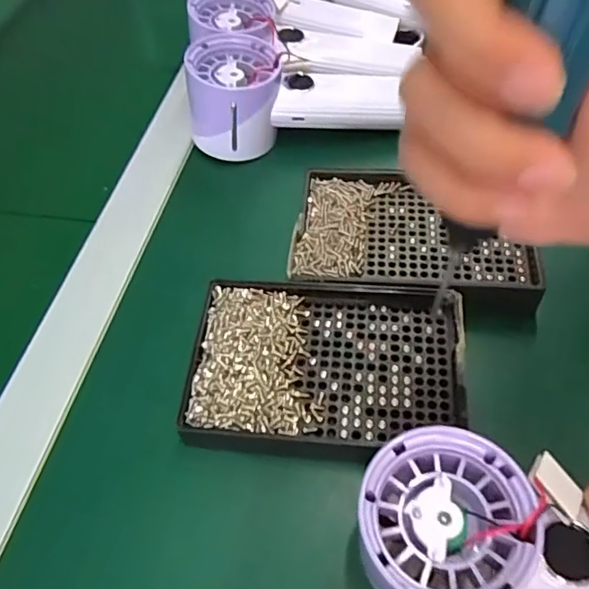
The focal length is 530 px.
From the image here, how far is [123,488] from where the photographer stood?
0.461 meters

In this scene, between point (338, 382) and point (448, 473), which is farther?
point (338, 382)

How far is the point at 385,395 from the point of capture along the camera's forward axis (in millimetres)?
264

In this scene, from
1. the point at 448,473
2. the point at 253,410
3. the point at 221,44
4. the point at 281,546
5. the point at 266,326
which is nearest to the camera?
the point at 448,473

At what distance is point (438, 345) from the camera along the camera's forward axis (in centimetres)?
27.7

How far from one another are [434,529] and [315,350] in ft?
0.357

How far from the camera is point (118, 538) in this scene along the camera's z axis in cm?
44.6

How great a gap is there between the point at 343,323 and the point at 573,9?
0.611ft

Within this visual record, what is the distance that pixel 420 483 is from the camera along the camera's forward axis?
207 millimetres

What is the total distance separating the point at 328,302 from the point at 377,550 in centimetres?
14.0

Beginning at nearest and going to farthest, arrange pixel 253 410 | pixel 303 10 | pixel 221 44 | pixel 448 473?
pixel 448 473 < pixel 253 410 < pixel 221 44 < pixel 303 10

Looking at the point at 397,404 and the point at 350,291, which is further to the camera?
the point at 350,291

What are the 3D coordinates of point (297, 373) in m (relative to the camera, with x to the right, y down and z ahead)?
(0.001, 0.041, 0.272)

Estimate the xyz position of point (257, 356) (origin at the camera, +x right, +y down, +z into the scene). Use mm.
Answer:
(-19, 32, 274)

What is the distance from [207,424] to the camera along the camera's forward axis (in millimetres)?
252

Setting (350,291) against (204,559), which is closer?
(350,291)

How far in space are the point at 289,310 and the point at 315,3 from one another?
0.289 m

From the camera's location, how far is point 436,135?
0.503 feet

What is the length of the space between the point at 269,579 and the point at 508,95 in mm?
447

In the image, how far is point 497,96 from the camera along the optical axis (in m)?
0.139

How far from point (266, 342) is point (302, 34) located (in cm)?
25.6

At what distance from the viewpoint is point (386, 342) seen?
0.280 m

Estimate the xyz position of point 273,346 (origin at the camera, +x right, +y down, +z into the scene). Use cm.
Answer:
(-1.1, 2.7, 27.8)
